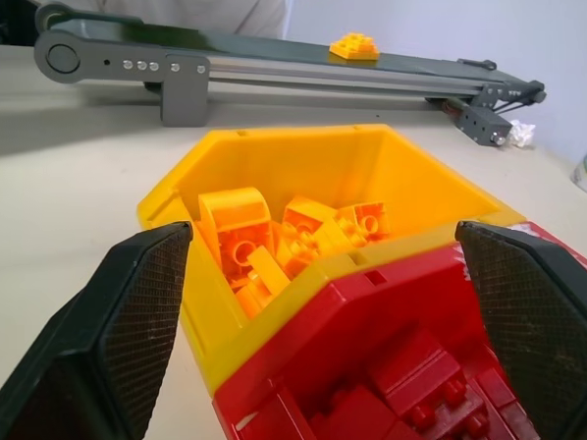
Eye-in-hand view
yellow bin position in the image: (x=311, y=165)
the spot at pixel (x=332, y=183) distance from the spot at pixel (x=294, y=270): 9.1cm.
the spot at pixel (x=240, y=15) depth value: 80.1cm.
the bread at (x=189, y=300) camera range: No bread in this image.
